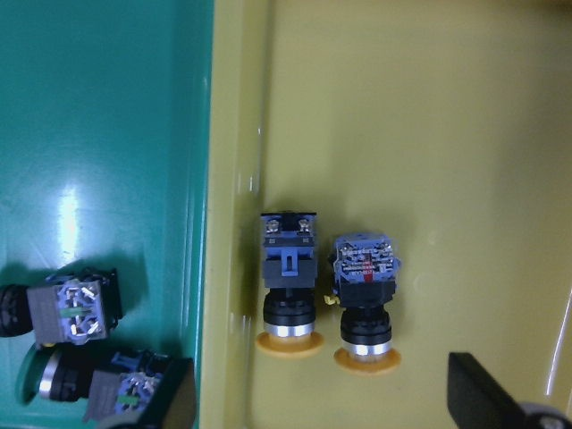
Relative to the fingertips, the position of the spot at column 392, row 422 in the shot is lower.
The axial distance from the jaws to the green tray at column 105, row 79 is 8 centimetres.
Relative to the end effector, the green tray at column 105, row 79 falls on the left.
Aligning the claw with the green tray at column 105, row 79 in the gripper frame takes 11 centimetres left and 12 centimetres up.
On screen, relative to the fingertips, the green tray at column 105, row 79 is higher.
